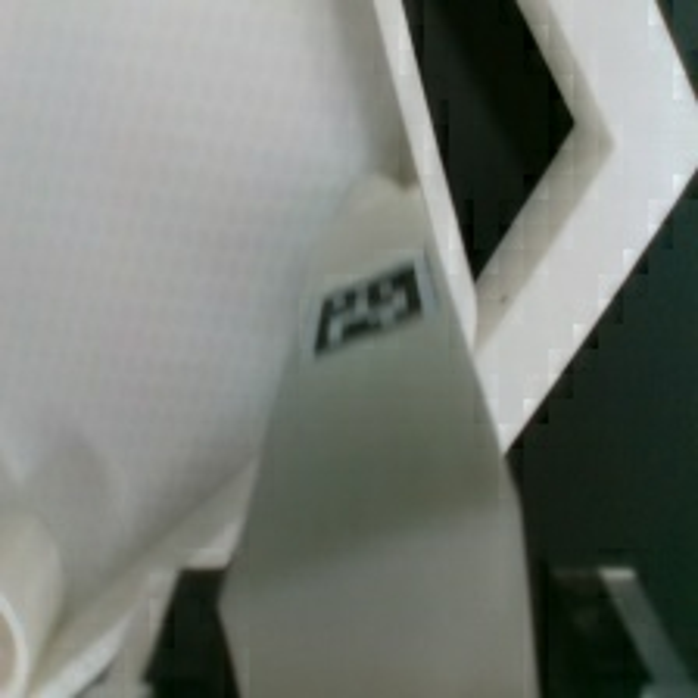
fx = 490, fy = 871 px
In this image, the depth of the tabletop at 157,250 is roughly 6.9 inches.
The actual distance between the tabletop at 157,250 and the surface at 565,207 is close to 5.4 inches.
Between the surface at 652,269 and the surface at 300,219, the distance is 4.9 inches.
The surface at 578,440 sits 7.5 inches from the camera.
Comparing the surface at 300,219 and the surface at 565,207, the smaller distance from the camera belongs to the surface at 565,207.
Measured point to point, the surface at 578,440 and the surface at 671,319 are 1.6 inches apart.
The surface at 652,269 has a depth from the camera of 6.9 inches.
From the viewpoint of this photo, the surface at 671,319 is 7.1 inches away.
